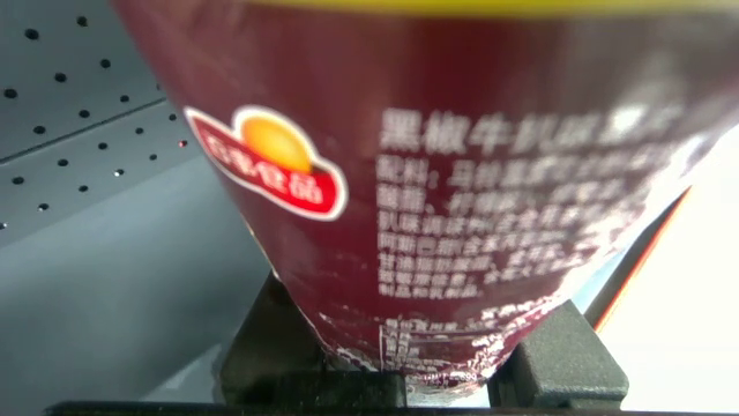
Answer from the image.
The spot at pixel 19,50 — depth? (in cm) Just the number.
19.7

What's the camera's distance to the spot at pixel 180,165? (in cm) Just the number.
30.4

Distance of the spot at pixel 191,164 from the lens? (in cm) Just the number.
30.6

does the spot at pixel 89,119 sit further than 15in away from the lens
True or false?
false

